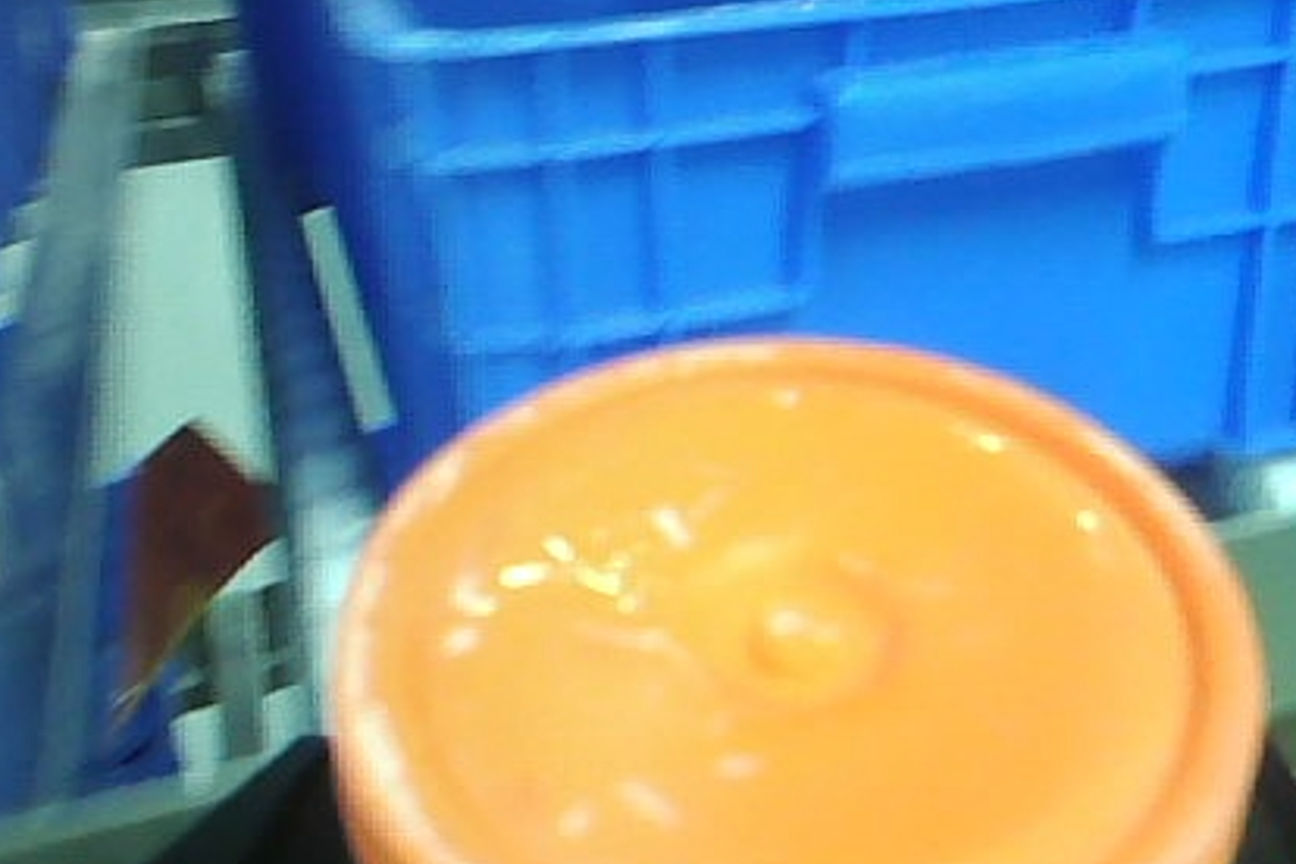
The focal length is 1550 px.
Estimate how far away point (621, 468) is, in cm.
9.5
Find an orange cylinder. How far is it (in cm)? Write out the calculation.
Position in the image: (799, 693)
Opposite edges: (339, 776), (1250, 776)
Apparent span = 1250 - 339 = 911 px
Real span ~ 4.7 cm
Distance = focal length * real span / apparent span = 1550 * 4.7 / 911 = 8.0 cm
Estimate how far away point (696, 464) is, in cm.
9.5
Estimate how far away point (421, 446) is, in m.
0.49
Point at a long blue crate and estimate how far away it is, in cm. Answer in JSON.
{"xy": [1044, 117], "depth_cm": 42.7}
